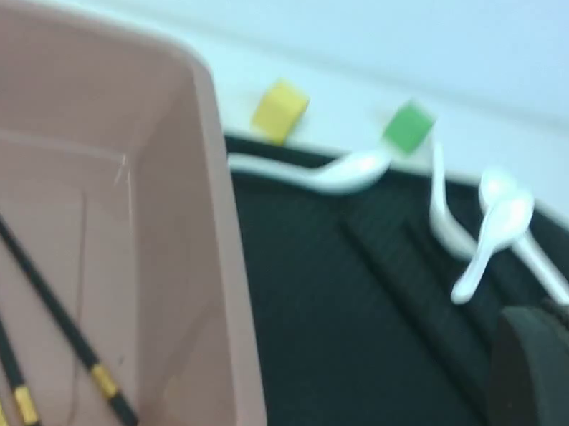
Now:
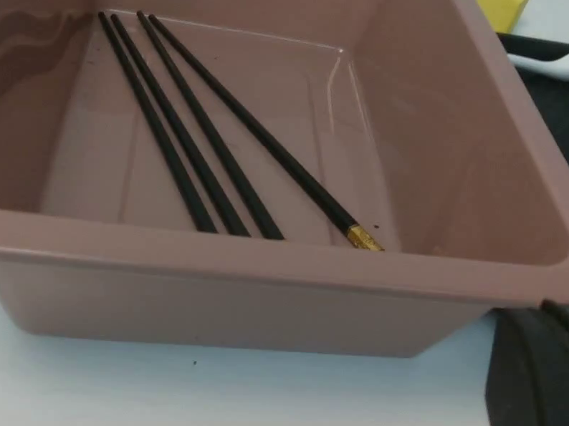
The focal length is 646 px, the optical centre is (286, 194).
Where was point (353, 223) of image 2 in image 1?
[97, 362]
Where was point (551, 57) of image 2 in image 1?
[317, 165]
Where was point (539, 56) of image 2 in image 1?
[307, 163]
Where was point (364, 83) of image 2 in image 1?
[138, 201]
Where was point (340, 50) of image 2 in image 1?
[123, 159]
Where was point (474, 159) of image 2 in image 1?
[195, 324]
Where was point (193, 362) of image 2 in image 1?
out of view
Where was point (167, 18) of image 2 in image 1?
out of view
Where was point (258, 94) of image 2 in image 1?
[31, 215]
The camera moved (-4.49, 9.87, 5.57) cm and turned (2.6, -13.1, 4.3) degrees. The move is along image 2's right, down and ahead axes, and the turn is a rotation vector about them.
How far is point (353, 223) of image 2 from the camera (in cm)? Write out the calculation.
Match in image 1: (97, 362)
Lens distortion: small
Corrected for the turn = (97, 362) rotated by (-2.6, 13.1, -4.3) degrees = (262, 395)
Parallax in y = 395 − 223 = 172 px
Pixels from centre = 395 − 194 = 201 px
Depth = (focal length × move down − pixels from centre × move ahead) ÷ parallax = (646 × 9.87 − 201 × 5.57) ÷ 172 = (6376.02 − 1119.57) ÷ 172 = 5256.45 ÷ 172 = 30.6 cm
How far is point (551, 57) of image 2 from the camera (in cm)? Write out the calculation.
Match in image 1: (317, 165)
Lens distortion: small
Corrected for the turn = (317, 165) rotated by (-2.6, 13.1, -4.3) degrees = (468, 186)
Parallax in y = 186 − 57 = 129 px
Pixels from centre = 186 − 194 = -8 px
Depth = (focal length × move down − pixels from centre × move ahead) ÷ parallax = (646 × 9.87 − (-8) × 5.57) ÷ 129 = (6376.02 − (-44.56)) ÷ 129 = 6420.58 ÷ 129 = 49.8 cm
